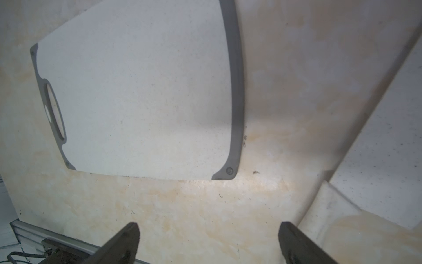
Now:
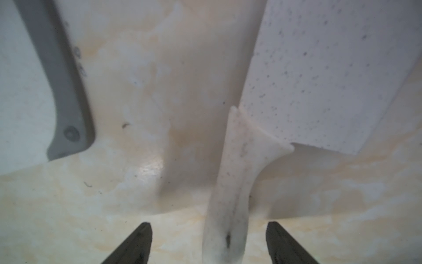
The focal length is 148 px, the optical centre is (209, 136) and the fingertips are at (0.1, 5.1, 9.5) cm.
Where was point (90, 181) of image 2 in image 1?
[222, 194]
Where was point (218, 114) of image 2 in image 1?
[312, 180]
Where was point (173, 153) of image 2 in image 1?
[277, 193]
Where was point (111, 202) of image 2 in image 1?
[228, 209]
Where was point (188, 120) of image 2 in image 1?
[293, 178]
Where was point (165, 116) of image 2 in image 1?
[279, 173]
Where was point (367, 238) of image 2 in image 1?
out of view
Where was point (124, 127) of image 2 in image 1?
[254, 173]
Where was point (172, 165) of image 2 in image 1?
[274, 199]
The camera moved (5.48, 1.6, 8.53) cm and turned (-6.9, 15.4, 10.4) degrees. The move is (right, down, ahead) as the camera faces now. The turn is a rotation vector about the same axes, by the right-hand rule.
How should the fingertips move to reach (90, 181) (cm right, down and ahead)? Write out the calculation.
In image 1: (222, 194)
Lens distortion: small
Corrected for the turn = (222, 194) rotated by (6.9, -15.4, -10.4) degrees = (191, 175)
Shift in x = 191 - 90 = 101 px
Pixels from centre = 191 - 209 = -18 px
Depth = (focal length × move right - pixels from centre × move ahead) / shift = (148 × 5.48 - (-18) × 8.53) / 101 = (811.04 - (-153.54)) / 101 = 964.58 / 101 = 9.6 cm
Right of the camera ≈ -7.7 cm
Down from the camera ≈ 2.7 cm
Offset = (right, down, depth) - fingertips = (-7.7, 2.7, 9.6) - (0.1, 5.1, 9.5) = (-7.8, -2.4, 0.1) cm
If I closed now, would that point be between the fingertips? no
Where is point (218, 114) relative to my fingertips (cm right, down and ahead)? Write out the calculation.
In image 1: (312, 180)
Lens distortion: small
Corrected for the turn = (312, 180) rotated by (6.9, -15.4, -10.4) degrees = (264, 144)
Shift in x = 264 - 218 = 46 px
Pixels from centre = 264 - 209 = 55 px
Depth = (focal length × move right - pixels from centre × move ahead) / shift = (148 × 5.48 - 55 × 8.53) / 46 = (811.04 - 469.15) / 46 = 341.89 / 46 = 7.4 cm
Right of the camera = (x - centre x) × depth / focal length = (218 - 209) × 7.4 / 148 = 0.5 cm
Down from the camera = (y - centre y) × depth / focal length = (114 - 136) × 7.4 / 148 = -1.1 cm
Offset = (right, down, depth) - fingertips = (0.5, -1.1, 7.4) - (0.1, 5.1, 9.5) = (0.4, -6.2, -2.1) cm
If I closed now, would that point be between the fingertips? no
